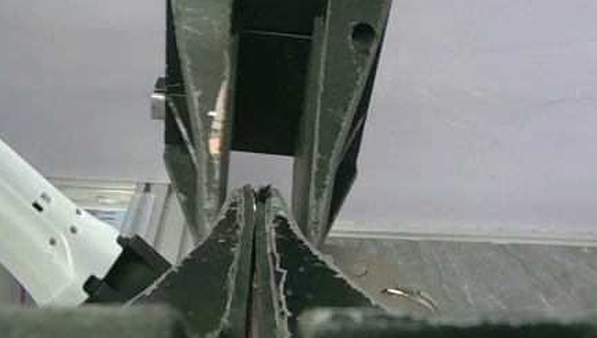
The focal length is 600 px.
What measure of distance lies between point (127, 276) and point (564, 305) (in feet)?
1.514

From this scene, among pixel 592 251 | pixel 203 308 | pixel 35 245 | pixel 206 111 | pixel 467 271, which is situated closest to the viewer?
pixel 203 308

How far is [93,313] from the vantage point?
0.034m

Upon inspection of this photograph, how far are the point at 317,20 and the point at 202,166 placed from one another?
62mm

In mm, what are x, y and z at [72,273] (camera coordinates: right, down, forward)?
(-154, 71, 404)

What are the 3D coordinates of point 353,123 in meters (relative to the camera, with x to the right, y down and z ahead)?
(0.017, -0.015, 0.194)

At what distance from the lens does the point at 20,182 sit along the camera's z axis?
15.86 inches

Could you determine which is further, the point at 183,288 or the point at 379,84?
the point at 379,84

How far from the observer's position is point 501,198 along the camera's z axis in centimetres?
79.3

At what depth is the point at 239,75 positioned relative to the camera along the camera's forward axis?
0.209m

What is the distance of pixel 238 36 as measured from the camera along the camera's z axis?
7.25 inches

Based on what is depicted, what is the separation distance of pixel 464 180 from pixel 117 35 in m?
0.459

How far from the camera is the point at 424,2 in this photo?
0.647 meters

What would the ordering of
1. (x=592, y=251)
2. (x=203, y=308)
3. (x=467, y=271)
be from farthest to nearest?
1. (x=592, y=251)
2. (x=467, y=271)
3. (x=203, y=308)

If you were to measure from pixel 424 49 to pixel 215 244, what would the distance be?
0.610 meters

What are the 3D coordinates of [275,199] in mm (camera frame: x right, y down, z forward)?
(-5, 7, 134)

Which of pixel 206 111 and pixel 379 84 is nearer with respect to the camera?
pixel 206 111

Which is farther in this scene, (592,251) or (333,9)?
(592,251)

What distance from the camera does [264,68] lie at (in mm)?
207

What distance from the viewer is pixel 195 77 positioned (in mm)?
169

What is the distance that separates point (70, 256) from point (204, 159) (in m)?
0.279

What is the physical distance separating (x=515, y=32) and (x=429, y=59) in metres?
0.096

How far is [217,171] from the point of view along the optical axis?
0.166 metres
